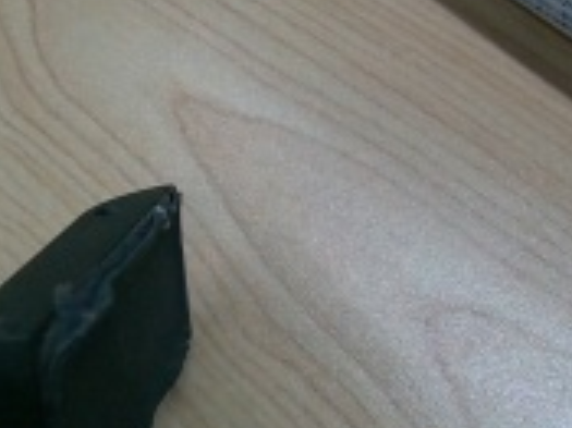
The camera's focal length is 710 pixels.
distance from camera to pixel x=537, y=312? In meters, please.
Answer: about 0.10 meters
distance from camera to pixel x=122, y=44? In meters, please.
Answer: about 0.13 meters
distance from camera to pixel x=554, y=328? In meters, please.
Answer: about 0.10 meters
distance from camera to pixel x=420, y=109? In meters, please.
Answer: about 0.12 meters
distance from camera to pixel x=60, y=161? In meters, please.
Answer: about 0.13 meters
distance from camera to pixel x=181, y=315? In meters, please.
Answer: about 0.10 meters
